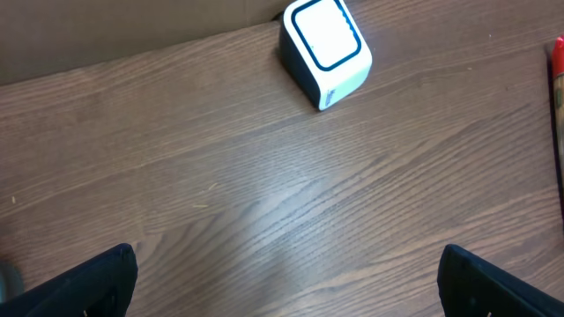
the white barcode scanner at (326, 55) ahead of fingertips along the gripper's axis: 30.2 centimeters
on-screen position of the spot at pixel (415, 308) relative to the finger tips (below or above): Below
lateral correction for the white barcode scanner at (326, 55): Right
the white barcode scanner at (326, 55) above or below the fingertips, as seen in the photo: Above
